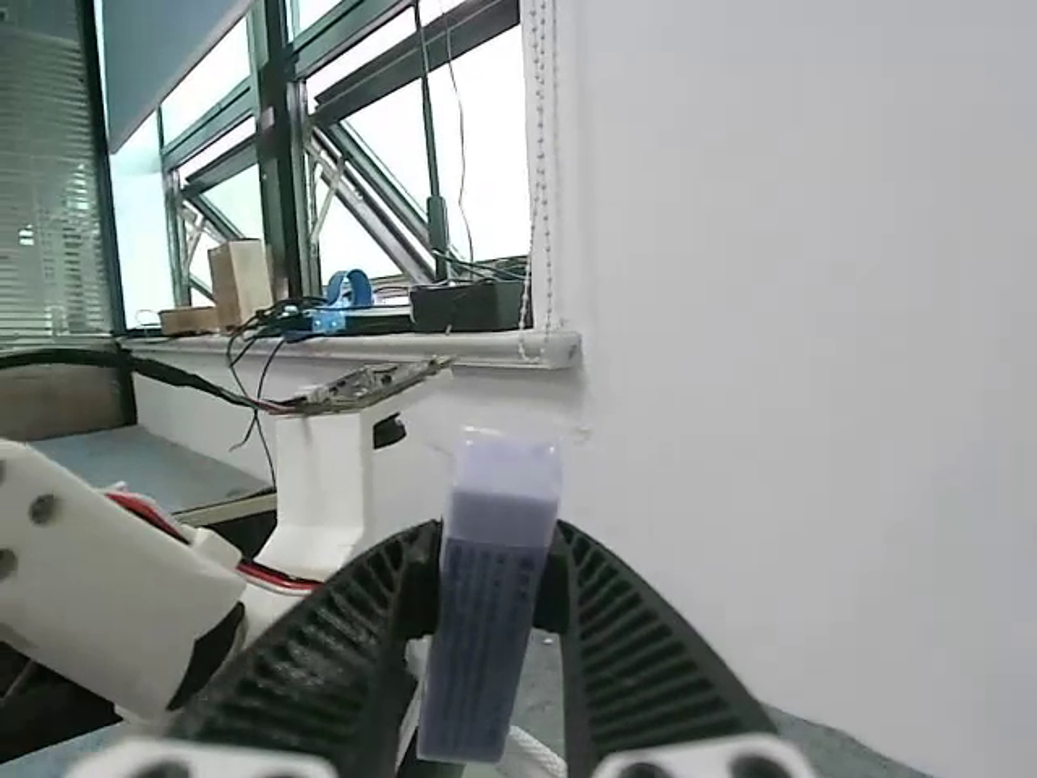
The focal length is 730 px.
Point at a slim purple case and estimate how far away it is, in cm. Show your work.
Pixel: (485, 649)
Edges: (440, 592), (533, 609)
Size in the image = sqrt((533 - 440)^2 + (609 - 592)^2) = 95 px
Actual size: about 1.6 cm
Distance = focal length * actual size / size in the image = 730 * 1.6 / 95 = 12.3 cm
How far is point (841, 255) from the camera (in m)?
0.498
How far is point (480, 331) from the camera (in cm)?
87.9
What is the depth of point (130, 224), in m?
2.517
